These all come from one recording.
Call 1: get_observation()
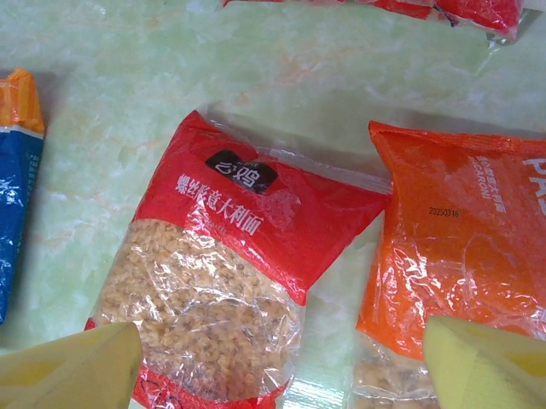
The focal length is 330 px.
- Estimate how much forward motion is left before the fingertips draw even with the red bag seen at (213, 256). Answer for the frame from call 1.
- ~12.5 cm.
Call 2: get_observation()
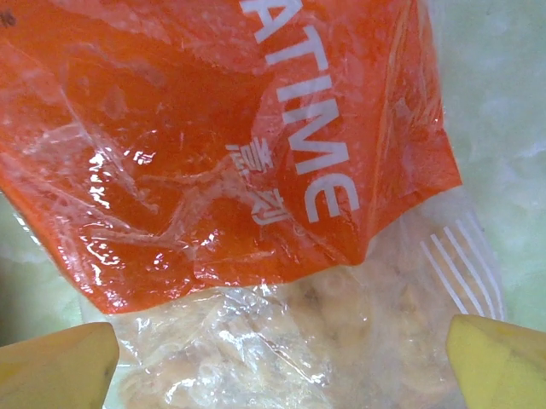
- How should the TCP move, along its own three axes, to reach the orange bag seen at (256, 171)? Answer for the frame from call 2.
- 0.7 cm left, then 4.2 cm up, then 1.7 cm forward.
